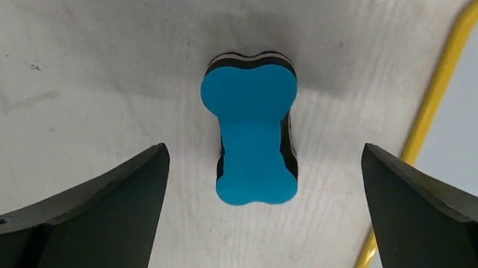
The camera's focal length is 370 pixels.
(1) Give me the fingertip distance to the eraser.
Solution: 14 millimeters.
